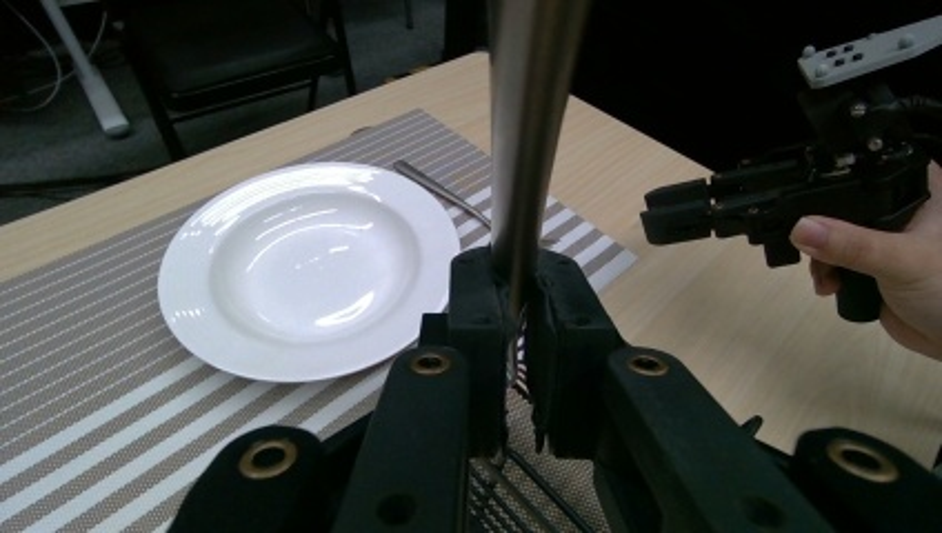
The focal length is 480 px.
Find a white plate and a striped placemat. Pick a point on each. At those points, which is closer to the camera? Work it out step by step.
White plate: pixel (303, 280), depth ≈ 37.0 cm
Striped placemat: pixel (123, 416), depth ≈ 29.8 cm
Compare the depths: 29.8 < 37.0
Closer to the camera: striped placemat
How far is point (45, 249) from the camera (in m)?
0.38
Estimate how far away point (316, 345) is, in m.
0.32
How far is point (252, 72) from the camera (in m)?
1.01
